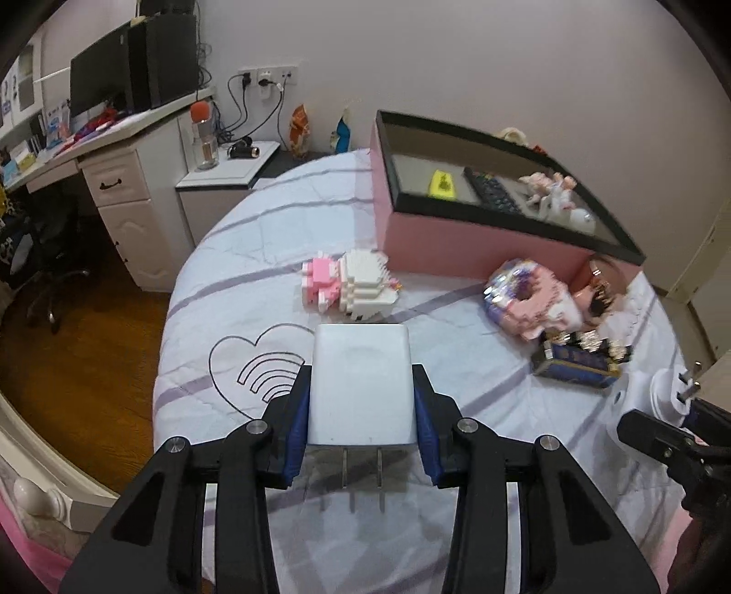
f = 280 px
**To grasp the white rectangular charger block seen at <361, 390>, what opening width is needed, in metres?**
0.038

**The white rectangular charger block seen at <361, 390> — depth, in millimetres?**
101

